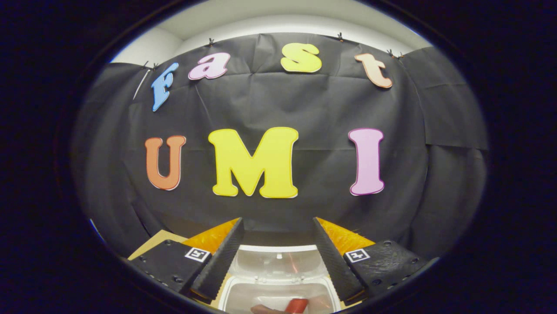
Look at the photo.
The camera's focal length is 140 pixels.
(1) For this image, determine the depth of the point at (214, 103). Answer in centimeters.
Solution: About 49.6 centimeters from the camera.
(2) Is the point at (302, 62) more distant from the camera than 100 centimeters?
Solution: nope
(3) Please tell me the depth of the point at (218, 192) as seen from the camera. Answer in centimeters.
Solution: Roughly 53.1 centimeters from the viewpoint.
(4) Estimate the camera's range to the point at (298, 213). Answer in centimeters.
Solution: About 53.3 centimeters.
(5) Tell me the distance between the camera and the point at (180, 126). Answer in centimeters.
Solution: The depth is 50.1 centimeters.
(6) Length of the straight line joining the point at (286, 150) and the point at (214, 103)? Answer in centimeters.
Solution: Roughly 38.6 centimeters.
